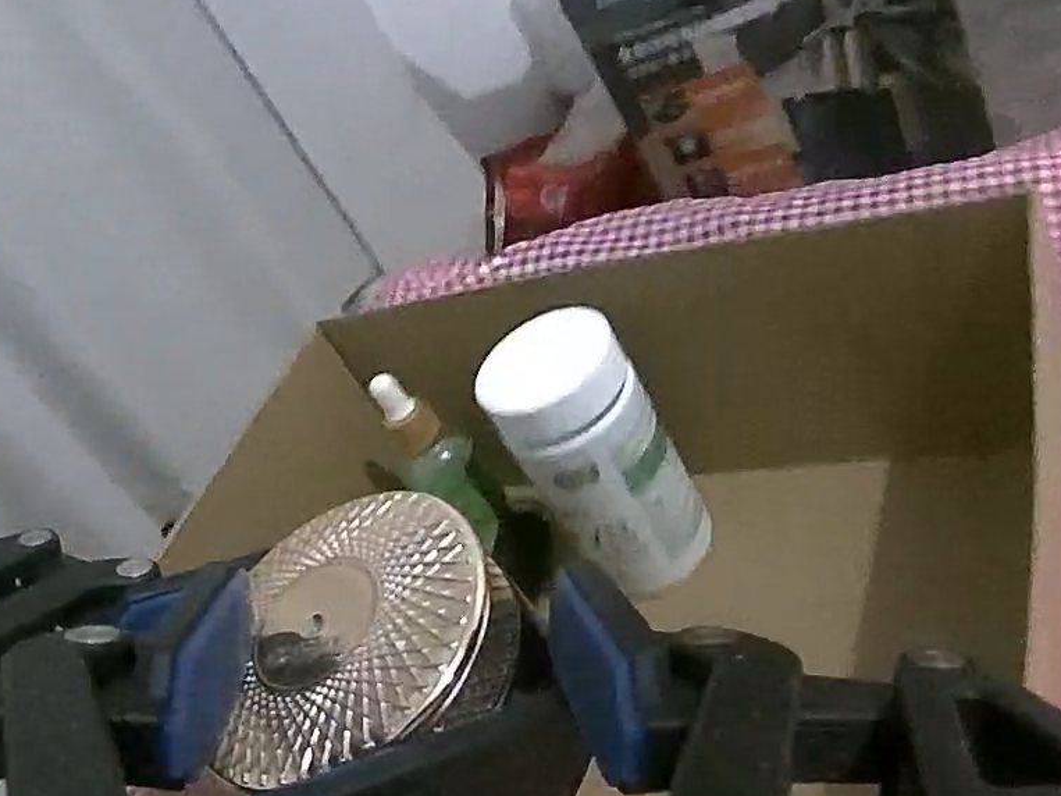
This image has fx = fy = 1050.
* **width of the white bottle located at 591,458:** 5.2 centimetres.
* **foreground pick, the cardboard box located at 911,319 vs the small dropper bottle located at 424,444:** The cardboard box.
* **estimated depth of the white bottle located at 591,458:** 35.1 centimetres.
